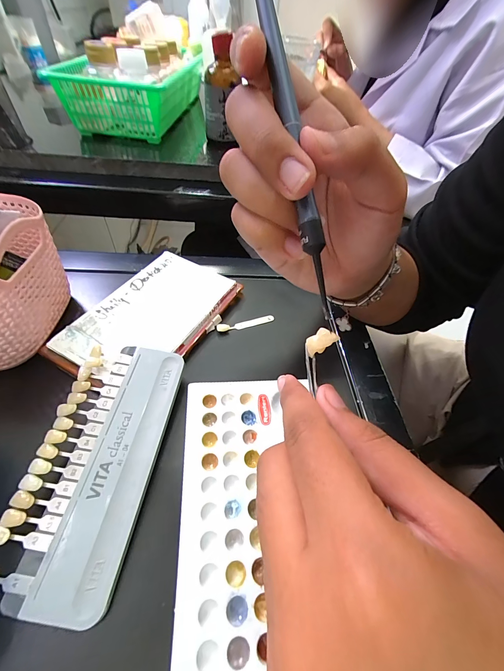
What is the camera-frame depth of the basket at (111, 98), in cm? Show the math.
Opposite edges: (40, 77), (201, 76)
True span parallel to the image plane ≈ 22.0 cm
Span in the image = sqrt((201 - 40)^2 + (77 - 76)^2) = 161 px
Focal length ≈ 280 px
Depth = focal length * true span / span in the image = 280 * 22.0 / 161 = 38.3 cm
